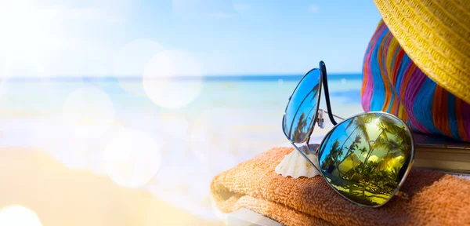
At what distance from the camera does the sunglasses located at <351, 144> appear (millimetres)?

295

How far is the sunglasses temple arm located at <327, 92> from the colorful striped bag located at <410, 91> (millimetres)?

70

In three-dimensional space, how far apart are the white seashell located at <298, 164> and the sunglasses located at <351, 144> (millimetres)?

46

